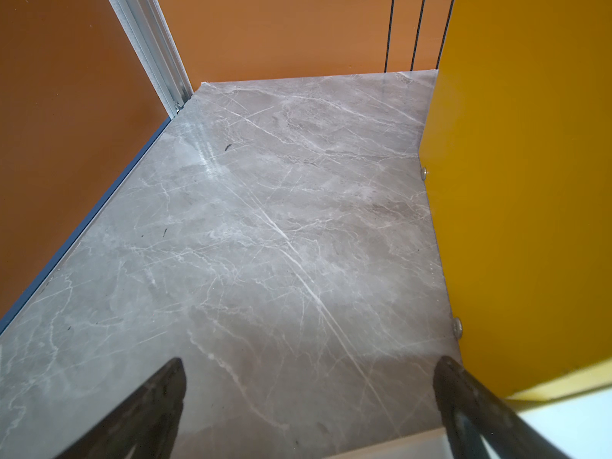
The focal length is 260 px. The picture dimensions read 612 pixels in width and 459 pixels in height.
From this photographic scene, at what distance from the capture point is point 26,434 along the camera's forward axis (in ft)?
0.485

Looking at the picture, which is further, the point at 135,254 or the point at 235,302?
the point at 135,254

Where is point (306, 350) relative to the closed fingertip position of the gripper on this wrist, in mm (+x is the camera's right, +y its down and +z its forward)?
(-1, 18, 61)

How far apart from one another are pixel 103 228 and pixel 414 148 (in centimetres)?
30.6

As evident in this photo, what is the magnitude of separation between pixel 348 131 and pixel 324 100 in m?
0.078

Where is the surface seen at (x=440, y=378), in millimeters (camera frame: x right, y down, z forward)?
(49, 50, 93)

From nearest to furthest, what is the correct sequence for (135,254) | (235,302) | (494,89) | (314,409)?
(494,89) → (314,409) → (235,302) → (135,254)

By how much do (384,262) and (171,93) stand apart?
1.320 ft

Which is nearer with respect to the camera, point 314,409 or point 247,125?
point 314,409

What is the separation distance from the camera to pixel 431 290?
168mm

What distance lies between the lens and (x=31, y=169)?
23.5 cm

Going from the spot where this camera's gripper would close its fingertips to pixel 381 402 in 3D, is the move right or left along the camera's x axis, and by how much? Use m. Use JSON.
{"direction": "right", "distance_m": 0.039}

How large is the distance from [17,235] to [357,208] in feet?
0.933

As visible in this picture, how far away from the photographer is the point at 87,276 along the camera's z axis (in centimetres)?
21.0

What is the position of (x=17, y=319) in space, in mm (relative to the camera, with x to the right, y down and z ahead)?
(-212, 62, 194)

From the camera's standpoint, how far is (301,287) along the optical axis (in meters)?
0.180

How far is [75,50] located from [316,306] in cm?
36.1

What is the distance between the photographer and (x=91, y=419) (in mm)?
148

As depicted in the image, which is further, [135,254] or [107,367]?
[135,254]

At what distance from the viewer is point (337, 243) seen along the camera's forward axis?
199 mm

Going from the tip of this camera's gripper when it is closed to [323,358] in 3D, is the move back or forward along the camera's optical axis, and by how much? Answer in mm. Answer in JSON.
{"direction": "forward", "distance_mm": 57}

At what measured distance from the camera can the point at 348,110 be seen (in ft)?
1.028

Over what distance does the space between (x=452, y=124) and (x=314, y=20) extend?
0.932 ft

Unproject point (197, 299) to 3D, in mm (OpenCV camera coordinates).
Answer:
(-76, 46, 185)

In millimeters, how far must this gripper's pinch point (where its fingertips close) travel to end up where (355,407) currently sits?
61

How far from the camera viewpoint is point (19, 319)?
0.635 feet

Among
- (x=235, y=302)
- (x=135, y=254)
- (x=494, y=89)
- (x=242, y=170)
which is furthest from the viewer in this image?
(x=242, y=170)
